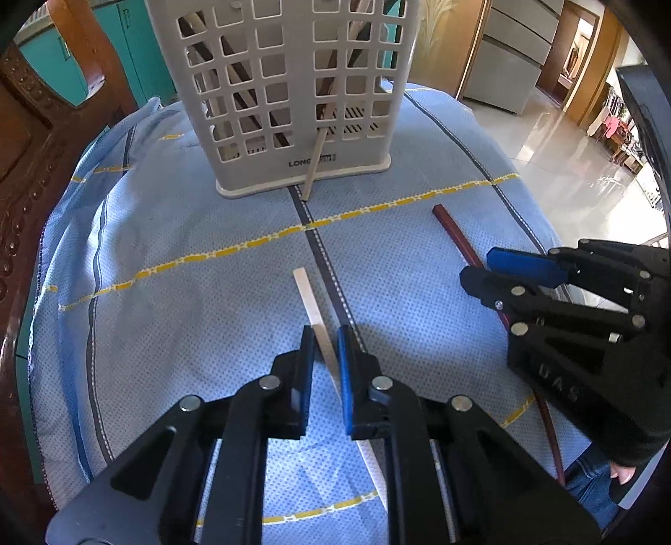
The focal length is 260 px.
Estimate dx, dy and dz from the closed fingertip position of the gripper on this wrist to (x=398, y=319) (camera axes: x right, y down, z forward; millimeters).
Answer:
(40, -8, 4)

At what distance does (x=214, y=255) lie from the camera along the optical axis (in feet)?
0.490

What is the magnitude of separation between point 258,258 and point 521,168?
142.1 cm

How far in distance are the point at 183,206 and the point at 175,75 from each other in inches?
3.92

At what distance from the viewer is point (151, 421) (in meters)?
0.100

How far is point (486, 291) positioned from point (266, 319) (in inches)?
4.70

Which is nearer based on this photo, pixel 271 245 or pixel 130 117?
pixel 271 245

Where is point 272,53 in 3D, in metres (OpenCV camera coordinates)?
(-0.026, -0.107, 0.092)

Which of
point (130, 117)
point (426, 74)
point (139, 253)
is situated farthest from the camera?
point (426, 74)

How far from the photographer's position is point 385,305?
0.138 m

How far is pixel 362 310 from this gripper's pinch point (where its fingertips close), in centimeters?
2.5

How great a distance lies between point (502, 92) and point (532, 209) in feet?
5.783

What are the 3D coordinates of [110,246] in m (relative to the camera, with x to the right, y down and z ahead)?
(-0.165, -0.018, 0.147)

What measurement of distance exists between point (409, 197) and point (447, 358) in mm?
113

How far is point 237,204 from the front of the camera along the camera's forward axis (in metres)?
0.169

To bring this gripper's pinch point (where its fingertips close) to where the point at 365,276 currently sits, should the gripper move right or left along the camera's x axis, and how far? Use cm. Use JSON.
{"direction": "right", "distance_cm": 2.4}

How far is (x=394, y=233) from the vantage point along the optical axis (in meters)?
0.160

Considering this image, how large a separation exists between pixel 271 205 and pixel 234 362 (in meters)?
0.104

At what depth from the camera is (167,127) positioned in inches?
8.23

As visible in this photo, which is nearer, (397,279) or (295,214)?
(397,279)

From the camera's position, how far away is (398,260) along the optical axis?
5.94 inches

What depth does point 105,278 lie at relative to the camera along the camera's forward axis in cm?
13.6

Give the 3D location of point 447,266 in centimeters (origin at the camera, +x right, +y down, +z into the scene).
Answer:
(7.7, -0.2, 14.9)

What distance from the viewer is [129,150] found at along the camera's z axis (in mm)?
193

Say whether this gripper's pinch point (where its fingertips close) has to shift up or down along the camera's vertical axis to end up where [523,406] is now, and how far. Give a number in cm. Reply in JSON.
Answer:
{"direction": "down", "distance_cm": 4.8}

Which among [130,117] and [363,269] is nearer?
[363,269]

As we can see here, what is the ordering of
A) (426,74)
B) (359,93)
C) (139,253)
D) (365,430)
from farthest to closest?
(426,74) > (139,253) > (359,93) > (365,430)
